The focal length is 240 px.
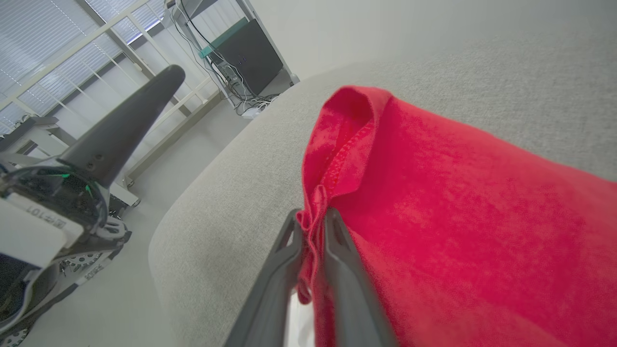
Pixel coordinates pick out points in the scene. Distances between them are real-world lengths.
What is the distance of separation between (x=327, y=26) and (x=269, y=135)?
22.65 inches

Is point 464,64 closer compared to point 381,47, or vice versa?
point 464,64

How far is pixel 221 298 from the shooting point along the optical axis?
220 millimetres

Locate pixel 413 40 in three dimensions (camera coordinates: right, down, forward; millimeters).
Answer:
(287, -411, 630)

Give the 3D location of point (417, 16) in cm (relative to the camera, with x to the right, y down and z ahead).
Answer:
(27.6, -43.8, 57.8)

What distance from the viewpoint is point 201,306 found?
0.227 m

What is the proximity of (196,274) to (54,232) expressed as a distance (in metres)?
0.183

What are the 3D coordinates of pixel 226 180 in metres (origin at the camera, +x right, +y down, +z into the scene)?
(-0.129, -0.018, 0.384)

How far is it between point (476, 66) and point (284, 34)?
86.4 centimetres

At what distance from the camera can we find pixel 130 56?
6.574ft

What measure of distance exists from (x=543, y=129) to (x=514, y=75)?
0.084 m

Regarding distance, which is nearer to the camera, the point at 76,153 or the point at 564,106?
the point at 76,153

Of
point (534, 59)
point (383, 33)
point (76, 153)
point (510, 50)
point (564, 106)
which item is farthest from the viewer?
point (383, 33)

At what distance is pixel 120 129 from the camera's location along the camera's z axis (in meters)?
0.116

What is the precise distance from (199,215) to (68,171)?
0.845ft

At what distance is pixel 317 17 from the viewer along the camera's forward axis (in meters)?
0.760

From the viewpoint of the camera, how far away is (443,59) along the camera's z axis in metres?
0.289

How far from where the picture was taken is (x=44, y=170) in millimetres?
102

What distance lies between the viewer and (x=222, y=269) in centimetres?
24.4

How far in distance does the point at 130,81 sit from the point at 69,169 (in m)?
2.607

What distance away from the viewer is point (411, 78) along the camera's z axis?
0.292 meters

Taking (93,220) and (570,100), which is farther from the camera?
(570,100)

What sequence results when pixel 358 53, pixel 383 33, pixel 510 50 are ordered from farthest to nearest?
pixel 358 53 > pixel 383 33 > pixel 510 50
